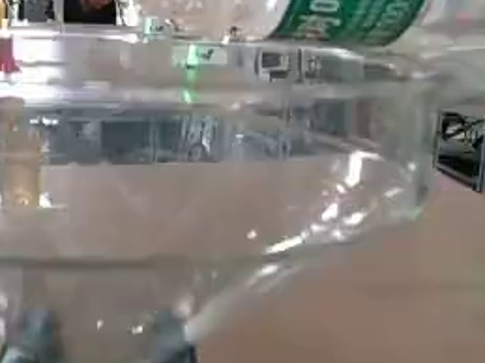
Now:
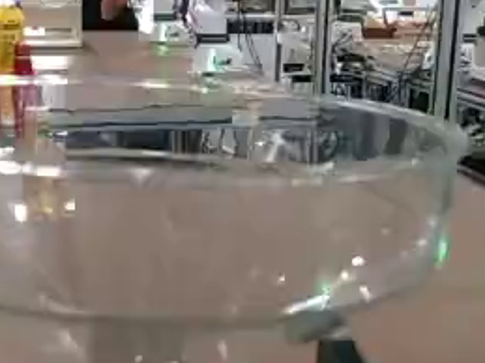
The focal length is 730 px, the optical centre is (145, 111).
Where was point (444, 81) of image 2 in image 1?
hidden
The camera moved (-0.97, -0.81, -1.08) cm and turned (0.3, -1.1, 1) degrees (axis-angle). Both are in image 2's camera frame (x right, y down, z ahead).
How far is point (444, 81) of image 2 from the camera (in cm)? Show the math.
In image 1: hidden, so can't triangulate
Depth by eye ≈ 157.1 cm
